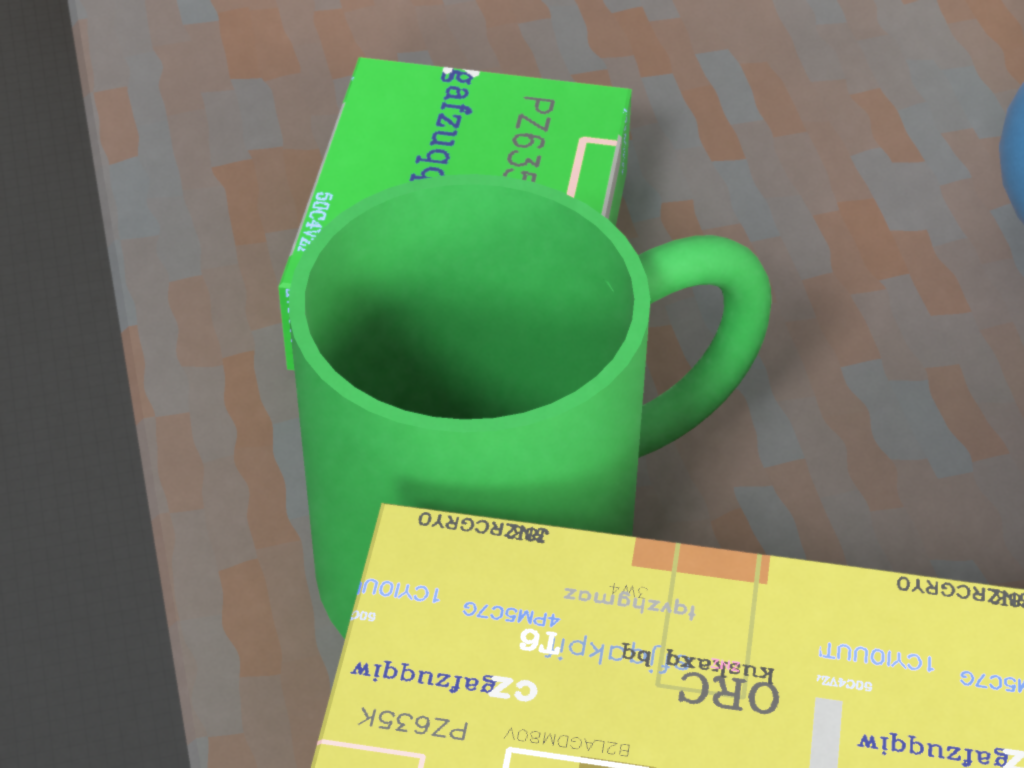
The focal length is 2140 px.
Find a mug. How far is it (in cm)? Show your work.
Pixel: (493, 343)
Opposite edges: (301, 436), (764, 271)
Span in the image = sqrt((764 - 301)^2 + (436 - 271)^2) = 492 px
Physical span: about 10.1 cm
Depth = focal length * physical span / span in the image = 2140 * 10.1 / 492 = 43.9 cm
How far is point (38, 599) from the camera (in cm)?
155.6
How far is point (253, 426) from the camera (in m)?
0.485
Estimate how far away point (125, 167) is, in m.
0.544
